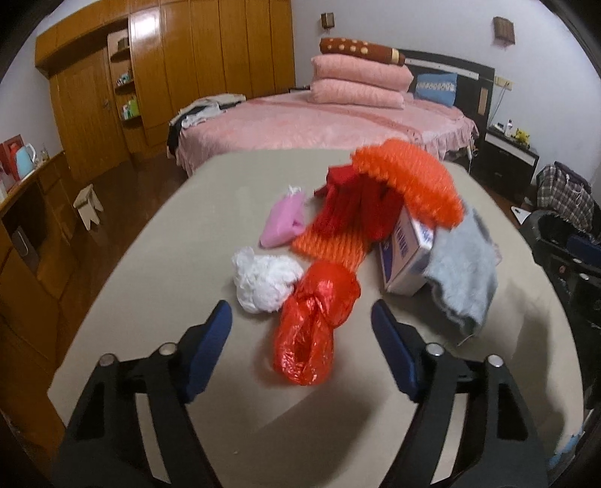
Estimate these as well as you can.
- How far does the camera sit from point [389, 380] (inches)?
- 5.4 inches
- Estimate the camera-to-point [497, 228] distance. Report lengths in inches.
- 10.0 inches
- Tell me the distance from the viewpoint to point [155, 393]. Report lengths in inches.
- 1.8 inches
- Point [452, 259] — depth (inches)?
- 5.7 inches
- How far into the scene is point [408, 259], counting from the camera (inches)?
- 6.4 inches
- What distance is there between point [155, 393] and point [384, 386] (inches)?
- 5.7 inches
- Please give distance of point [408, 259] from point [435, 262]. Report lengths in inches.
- 0.9 inches
